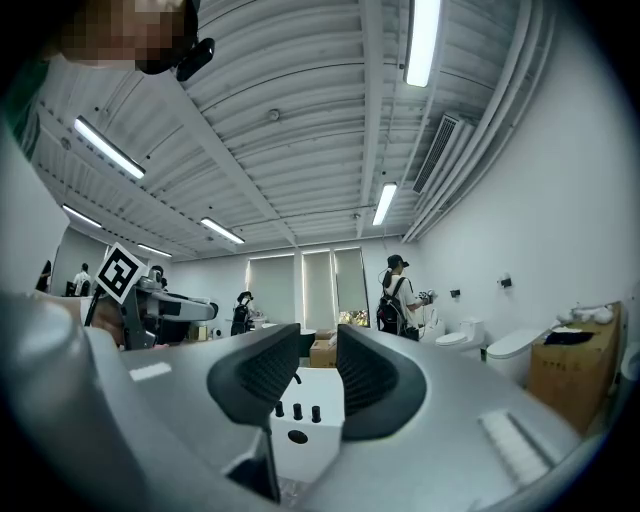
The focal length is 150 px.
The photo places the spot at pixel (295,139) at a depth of 1.52 m.
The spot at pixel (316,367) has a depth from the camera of 2.03 m.
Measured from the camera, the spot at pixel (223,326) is 3.78 m away.
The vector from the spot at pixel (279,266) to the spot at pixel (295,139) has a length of 3.27 m.
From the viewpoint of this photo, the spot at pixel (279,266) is 4.19 m away.
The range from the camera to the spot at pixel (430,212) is 2.40 m.
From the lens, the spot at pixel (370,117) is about 1.13 m away.
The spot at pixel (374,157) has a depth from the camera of 1.59 m.
